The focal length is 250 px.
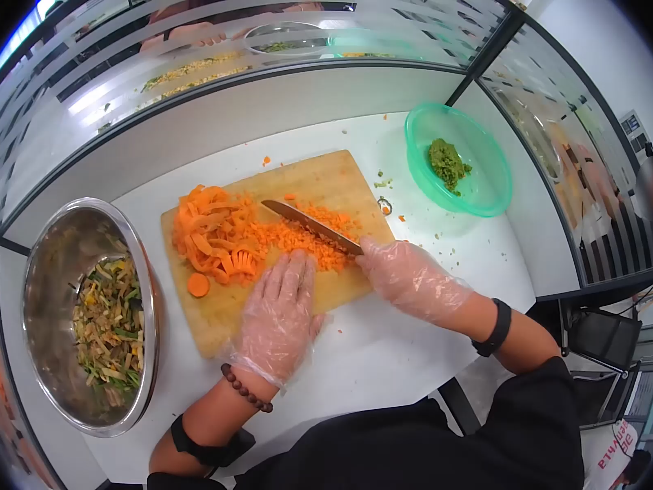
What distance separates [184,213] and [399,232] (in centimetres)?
31.4

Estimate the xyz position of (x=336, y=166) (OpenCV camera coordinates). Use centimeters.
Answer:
(1.5, -12.2, 37.6)

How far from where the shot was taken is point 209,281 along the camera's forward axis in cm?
30.4

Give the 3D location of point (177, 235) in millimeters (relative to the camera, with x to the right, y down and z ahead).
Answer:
(-190, -15, 280)

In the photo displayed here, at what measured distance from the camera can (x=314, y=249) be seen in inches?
12.82

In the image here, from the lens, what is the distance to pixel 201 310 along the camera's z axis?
0.954ft

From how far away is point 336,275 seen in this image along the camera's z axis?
331mm

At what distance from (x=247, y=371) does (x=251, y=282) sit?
0.12 m

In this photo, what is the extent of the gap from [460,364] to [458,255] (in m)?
0.19

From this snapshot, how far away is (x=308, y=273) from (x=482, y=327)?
22.3 centimetres

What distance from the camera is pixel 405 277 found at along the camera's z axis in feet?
0.86

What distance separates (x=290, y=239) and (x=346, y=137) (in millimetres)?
223

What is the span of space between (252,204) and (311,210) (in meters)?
0.08

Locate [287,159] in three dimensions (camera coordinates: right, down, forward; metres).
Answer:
(-0.064, -0.140, 0.391)

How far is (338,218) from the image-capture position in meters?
0.35

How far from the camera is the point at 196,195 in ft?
0.96

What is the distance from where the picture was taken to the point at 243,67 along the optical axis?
1.419ft

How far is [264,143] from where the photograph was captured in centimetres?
39.0
